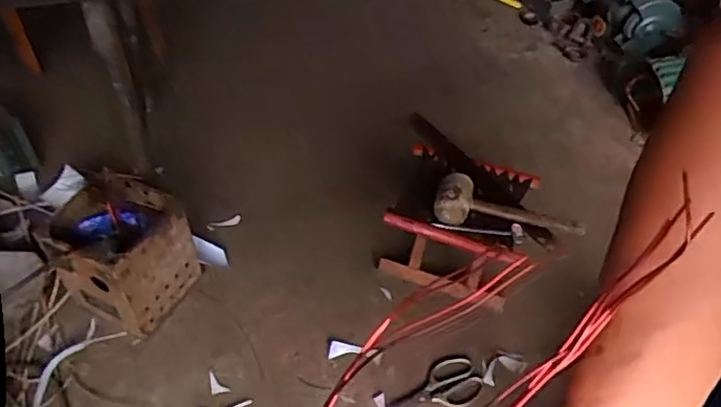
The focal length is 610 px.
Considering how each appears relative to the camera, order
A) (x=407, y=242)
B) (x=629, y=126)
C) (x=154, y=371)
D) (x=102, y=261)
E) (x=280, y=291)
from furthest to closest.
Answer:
(x=629, y=126) → (x=407, y=242) → (x=280, y=291) → (x=154, y=371) → (x=102, y=261)

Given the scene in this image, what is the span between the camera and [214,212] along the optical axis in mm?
1456

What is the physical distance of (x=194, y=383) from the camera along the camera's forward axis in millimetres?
1157

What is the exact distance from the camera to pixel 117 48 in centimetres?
104.1

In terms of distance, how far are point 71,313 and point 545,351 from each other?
37.79 inches

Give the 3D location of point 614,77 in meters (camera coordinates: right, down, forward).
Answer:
(0.686, -0.341, 1.653)

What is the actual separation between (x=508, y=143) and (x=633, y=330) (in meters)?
1.390

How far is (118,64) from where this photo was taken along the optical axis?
108.0cm

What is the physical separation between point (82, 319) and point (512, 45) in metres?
1.299

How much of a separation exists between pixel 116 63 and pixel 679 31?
1.422 meters

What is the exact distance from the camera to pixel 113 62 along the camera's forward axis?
3.508ft

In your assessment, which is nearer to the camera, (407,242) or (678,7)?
(407,242)

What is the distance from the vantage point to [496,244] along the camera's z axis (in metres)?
1.152

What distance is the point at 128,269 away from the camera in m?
1.076

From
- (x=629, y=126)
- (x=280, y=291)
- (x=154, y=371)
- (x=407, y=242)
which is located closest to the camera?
(x=154, y=371)

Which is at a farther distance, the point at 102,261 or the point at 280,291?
the point at 280,291

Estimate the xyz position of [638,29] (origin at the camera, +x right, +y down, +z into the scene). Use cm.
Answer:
(73.8, -46.0, 162.3)

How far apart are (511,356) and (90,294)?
2.725 feet

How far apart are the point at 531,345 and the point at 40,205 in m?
1.134

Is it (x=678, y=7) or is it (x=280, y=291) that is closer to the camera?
(x=280, y=291)

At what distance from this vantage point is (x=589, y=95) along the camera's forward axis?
5.440 ft

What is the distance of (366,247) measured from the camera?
1.462 m

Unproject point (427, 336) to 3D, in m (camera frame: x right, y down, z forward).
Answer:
(0.131, 0.261, 1.205)
